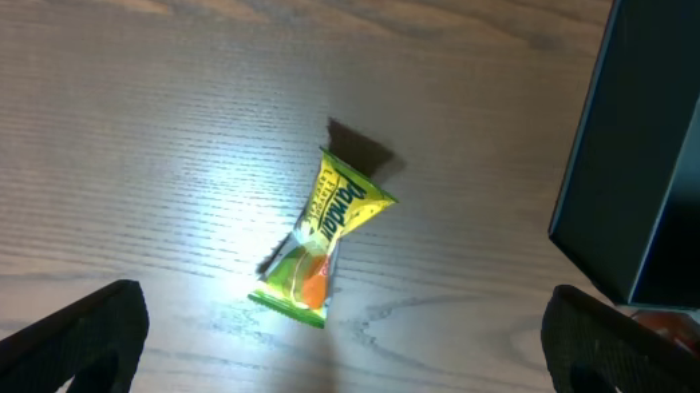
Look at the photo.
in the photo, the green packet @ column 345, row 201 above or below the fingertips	Above
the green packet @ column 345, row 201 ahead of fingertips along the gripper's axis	149 mm
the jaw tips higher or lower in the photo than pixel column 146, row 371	Higher
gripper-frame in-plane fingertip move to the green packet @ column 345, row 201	Right: 3 mm and down: 67 mm
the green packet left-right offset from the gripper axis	Right: 3 mm
